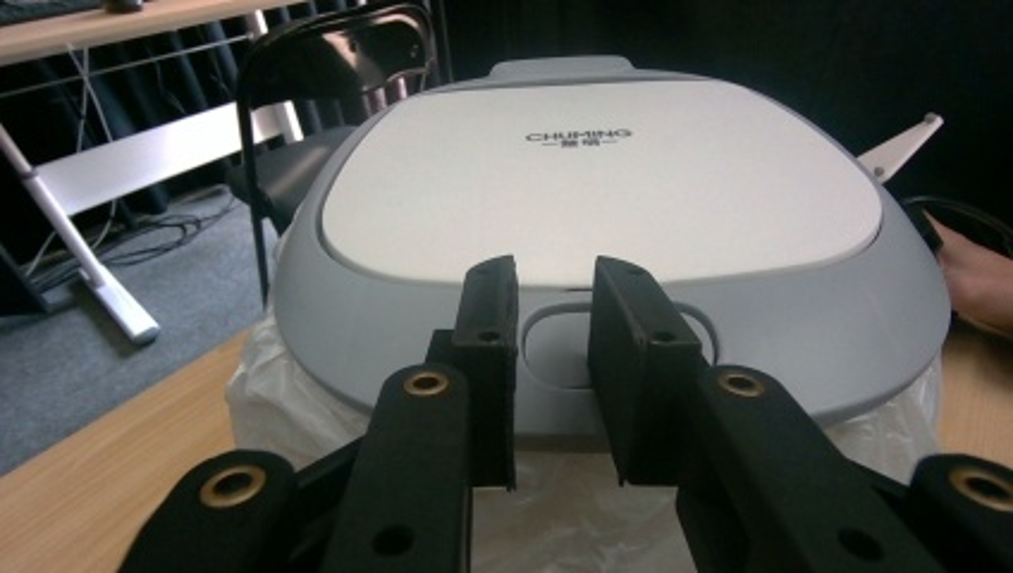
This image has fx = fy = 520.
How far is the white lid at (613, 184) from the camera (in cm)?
16.3
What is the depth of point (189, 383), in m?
0.45
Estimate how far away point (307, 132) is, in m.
1.95
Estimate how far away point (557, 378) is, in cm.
9.3
